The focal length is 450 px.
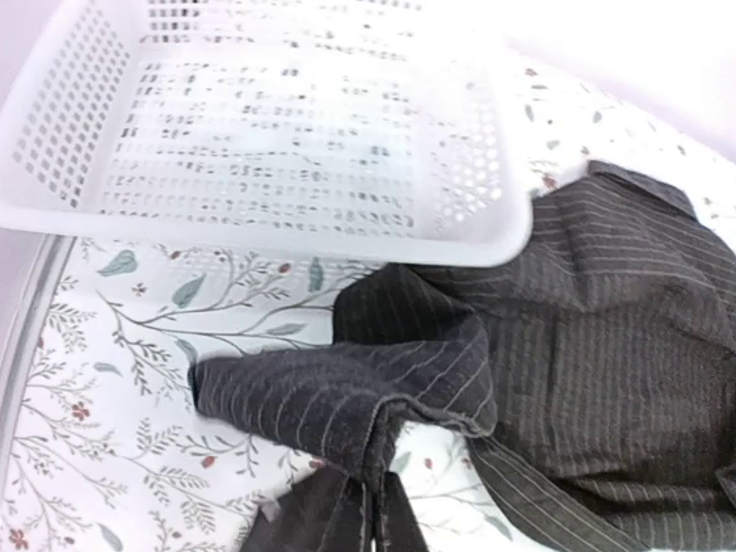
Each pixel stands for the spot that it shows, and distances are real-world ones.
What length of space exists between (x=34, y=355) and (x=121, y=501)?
0.127 meters

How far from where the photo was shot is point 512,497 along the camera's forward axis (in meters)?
0.291

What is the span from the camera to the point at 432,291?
27.7 cm

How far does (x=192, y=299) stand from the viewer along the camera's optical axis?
0.309 metres

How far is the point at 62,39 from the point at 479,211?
33.1 centimetres

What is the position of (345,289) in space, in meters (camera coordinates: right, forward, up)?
(-0.016, 0.311, -0.009)

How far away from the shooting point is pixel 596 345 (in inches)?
13.88

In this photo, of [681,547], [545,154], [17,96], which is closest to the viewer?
[17,96]

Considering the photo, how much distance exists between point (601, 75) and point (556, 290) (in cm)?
33.3

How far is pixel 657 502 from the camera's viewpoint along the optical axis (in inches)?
11.77

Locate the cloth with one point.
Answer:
(349,399)

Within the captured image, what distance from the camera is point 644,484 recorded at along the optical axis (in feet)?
1.043

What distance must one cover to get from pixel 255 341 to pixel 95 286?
133mm

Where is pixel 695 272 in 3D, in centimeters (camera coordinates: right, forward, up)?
(31.9, 35.6, 0.1)

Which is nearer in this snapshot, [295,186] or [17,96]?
[17,96]

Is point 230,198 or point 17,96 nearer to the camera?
point 17,96

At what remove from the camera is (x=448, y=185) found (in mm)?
332

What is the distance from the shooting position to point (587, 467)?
1.039 ft
